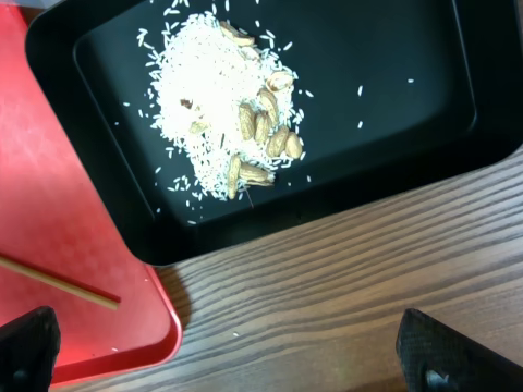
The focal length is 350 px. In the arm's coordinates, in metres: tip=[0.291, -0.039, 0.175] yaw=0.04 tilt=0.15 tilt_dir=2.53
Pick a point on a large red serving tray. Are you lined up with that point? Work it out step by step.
Large red serving tray: pixel (38, 219)
Where the gripper would land: (259, 162)
Error right in the image ~ -0.197 m
Error up in the image ~ -0.060 m
Image right, in the arm's axes = (cos(yaw), sin(yaw)) = (cos(0.04), sin(0.04)) = (0.999, 0.040)
Image up, in the arm's axes = (-sin(yaw), cos(yaw)) = (-0.040, 0.999)
Move = error right * image right + error up * image up = -0.197 * (0.999, 0.040) + (-0.060) * (-0.040, 0.999) = (-0.194, -0.068) m
New position = tip + move = (0.291, -0.039) + (-0.194, -0.068) = (0.097, -0.107) m
Distance to move = sqrt((-0.194)**2 + (-0.068)**2) = 0.206 m
Lined up (within 0.02 m)? 0.206 >= 0.02, so no
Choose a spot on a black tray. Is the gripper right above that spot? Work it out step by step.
Black tray: pixel (447, 121)
Where the gripper would land: (259, 162)
Error right in the image ~ 0.127 m
Error up in the image ~ 0.034 m
Image right, in the arm's axes = (cos(yaw), sin(yaw)) = (cos(0.04), sin(0.04)) = (0.999, 0.040)
Image up, in the arm's axes = (-sin(yaw), cos(yaw)) = (-0.040, 0.999)
Move = error right * image right + error up * image up = 0.127 * (0.999, 0.040) + 0.034 * (-0.040, 0.999) = (0.126, 0.039) m
New position = tip + move = (0.291, -0.039) + (0.126, 0.039) = (0.417, 0.000) m
Distance to move = sqrt(0.126**2 + 0.039**2) = 0.132 m
Lined up (within 0.02 m)? 0.132 >= 0.02, so no
